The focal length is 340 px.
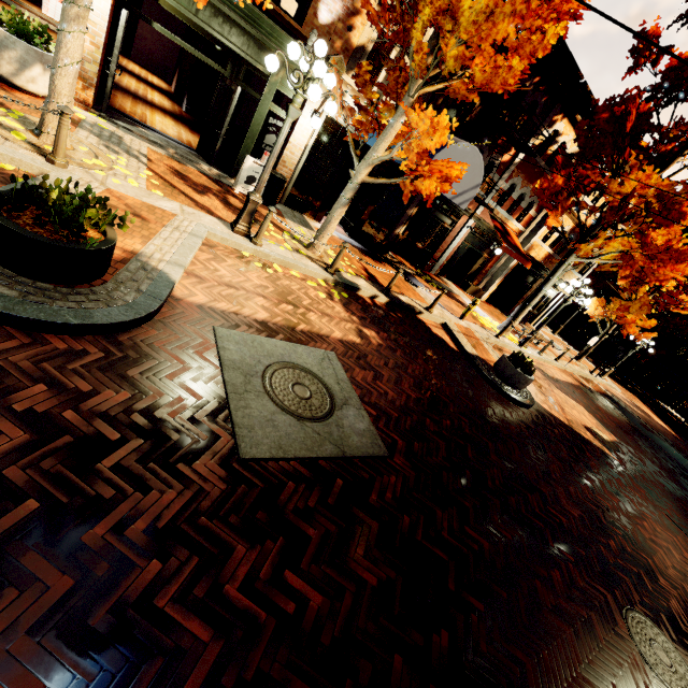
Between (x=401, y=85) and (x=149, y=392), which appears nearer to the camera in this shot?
(x=149, y=392)

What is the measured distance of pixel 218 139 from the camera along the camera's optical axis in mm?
9539

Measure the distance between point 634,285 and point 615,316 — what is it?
204 centimetres

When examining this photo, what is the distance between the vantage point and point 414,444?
199 inches

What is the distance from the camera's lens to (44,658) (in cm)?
176

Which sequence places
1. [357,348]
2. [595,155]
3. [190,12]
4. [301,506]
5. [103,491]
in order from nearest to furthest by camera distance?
1. [103,491]
2. [301,506]
3. [357,348]
4. [190,12]
5. [595,155]

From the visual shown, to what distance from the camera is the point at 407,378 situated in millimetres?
6680

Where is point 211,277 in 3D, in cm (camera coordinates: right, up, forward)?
(-216, 108, 560)

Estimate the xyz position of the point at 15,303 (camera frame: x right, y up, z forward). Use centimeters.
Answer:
(-293, 36, 307)

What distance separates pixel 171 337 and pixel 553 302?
1000 inches

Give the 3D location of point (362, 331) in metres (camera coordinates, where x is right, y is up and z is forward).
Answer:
(0.40, 0.26, 7.28)

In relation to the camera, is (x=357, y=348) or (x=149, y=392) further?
(x=357, y=348)

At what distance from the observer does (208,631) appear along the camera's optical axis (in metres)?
2.18

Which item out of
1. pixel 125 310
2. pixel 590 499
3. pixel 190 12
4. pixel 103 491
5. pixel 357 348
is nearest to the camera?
pixel 103 491

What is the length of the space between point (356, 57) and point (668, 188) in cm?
1011

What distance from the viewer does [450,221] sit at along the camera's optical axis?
16500mm

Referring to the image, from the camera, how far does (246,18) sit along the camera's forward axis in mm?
8125

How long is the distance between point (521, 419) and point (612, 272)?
124ft

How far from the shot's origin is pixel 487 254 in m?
18.9

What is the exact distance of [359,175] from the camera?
8250mm

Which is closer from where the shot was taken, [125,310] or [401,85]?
[125,310]

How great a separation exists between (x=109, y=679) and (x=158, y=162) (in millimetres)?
9326

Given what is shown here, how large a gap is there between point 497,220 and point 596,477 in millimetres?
12967
